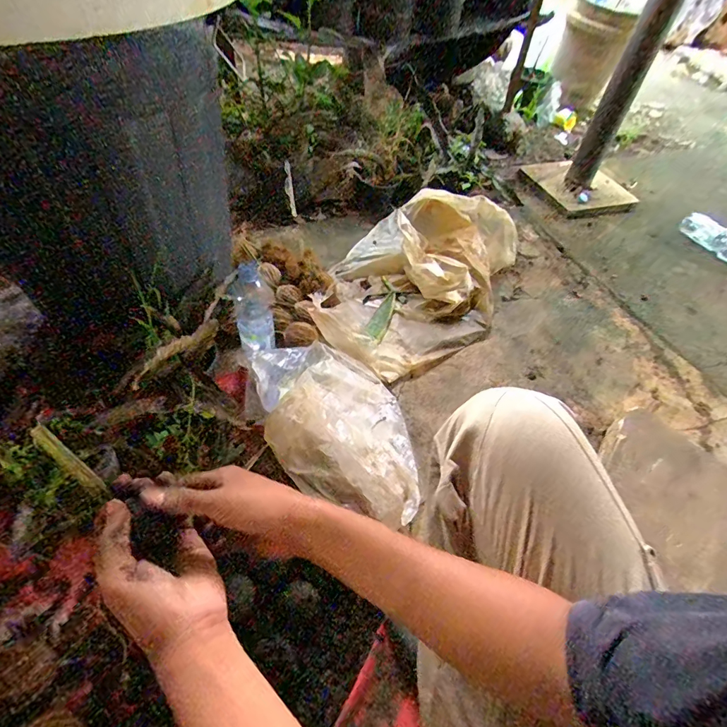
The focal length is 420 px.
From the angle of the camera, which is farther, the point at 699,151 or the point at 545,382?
the point at 699,151

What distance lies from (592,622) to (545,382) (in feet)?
2.16

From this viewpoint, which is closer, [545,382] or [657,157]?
[545,382]

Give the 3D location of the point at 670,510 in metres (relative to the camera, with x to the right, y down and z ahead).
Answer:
(0.482, 0.231, 0.656)

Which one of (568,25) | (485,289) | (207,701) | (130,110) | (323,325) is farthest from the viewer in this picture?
(568,25)

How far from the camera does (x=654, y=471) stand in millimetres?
692

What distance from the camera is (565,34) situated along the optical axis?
1863 millimetres

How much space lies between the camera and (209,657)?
0.893 feet

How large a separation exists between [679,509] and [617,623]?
1.663 feet

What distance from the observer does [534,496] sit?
356 millimetres

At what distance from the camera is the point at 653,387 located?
0.91 meters

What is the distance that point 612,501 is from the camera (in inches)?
14.02

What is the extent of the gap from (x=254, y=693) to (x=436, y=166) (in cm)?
129.7

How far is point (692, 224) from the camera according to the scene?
1325 mm

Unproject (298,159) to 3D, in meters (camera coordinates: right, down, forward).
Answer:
(-0.180, -0.571, 1.166)

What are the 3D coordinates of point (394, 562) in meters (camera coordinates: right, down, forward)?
(0.024, 0.152, 0.320)

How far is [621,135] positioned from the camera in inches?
68.98

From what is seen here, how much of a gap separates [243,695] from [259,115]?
1213 millimetres

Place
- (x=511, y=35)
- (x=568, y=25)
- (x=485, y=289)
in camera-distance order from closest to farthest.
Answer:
1. (x=485, y=289)
2. (x=511, y=35)
3. (x=568, y=25)

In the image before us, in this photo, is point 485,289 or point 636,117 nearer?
point 485,289

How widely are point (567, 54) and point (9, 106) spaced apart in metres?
2.27

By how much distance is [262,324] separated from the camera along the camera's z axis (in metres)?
0.81

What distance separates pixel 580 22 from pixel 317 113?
1.46 m
